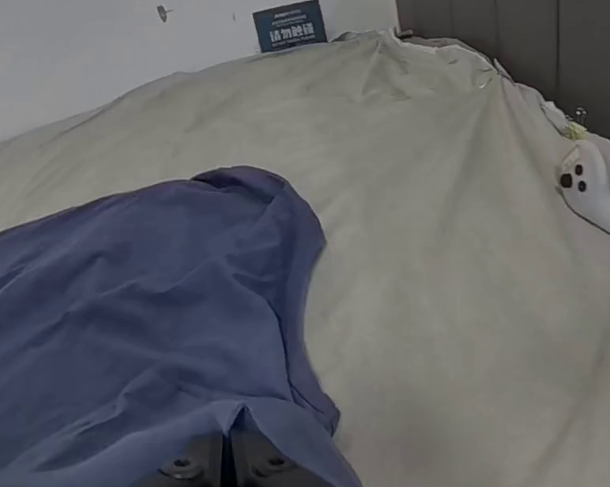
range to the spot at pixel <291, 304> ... 0.342 m
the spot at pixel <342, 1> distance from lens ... 1.074 m
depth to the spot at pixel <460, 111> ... 0.552 m
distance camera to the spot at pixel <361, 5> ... 1.087 m
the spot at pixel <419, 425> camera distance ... 0.260 m
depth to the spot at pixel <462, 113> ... 0.547 m
